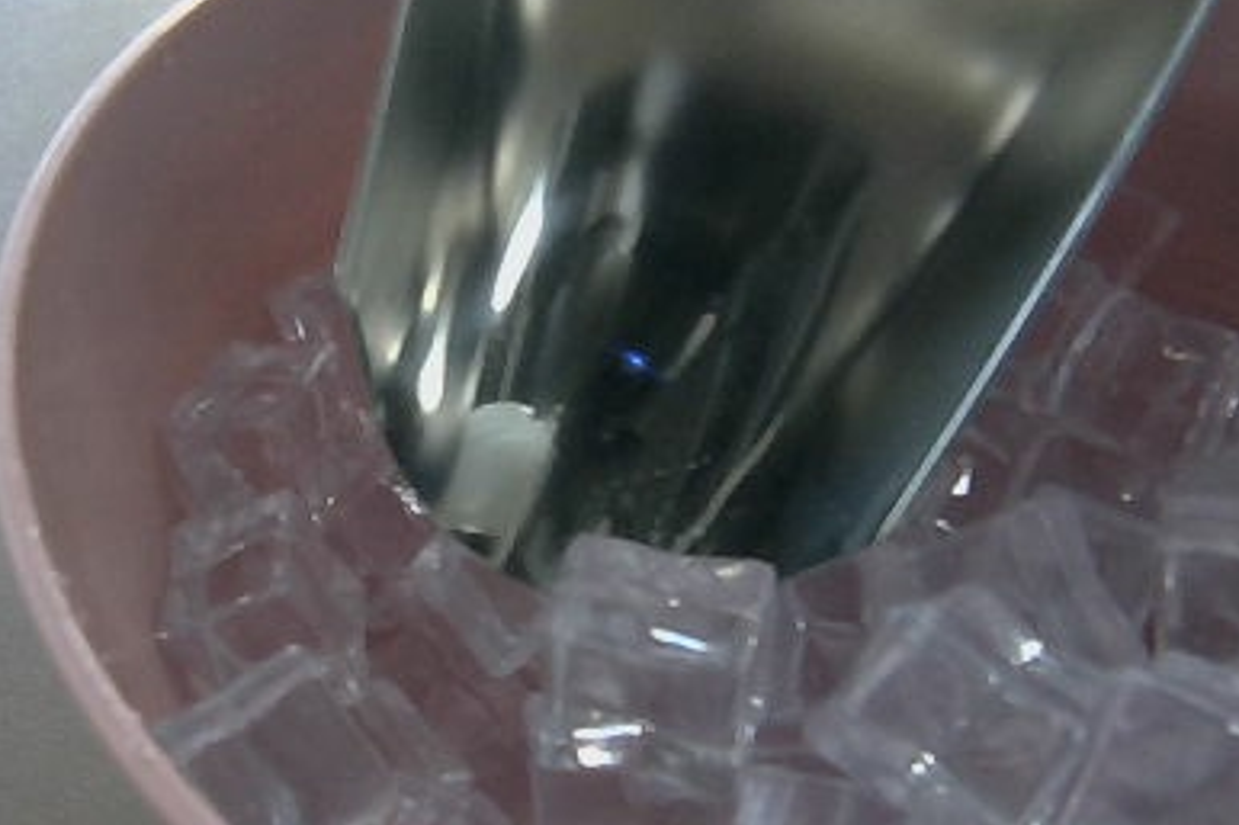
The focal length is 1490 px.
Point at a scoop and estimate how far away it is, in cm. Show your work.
Position in the image: (630, 142)
Endpoints: (364, 165), (1121, 165)
Size in pixels = 1121 - 364 = 757 px
Real size ~ 9.6 cm
Depth = focal length * real size / size in pixels = 1490 * 9.6 / 757 = 18.9 cm
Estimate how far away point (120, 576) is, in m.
0.190
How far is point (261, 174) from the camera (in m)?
0.219
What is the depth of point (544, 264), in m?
0.204
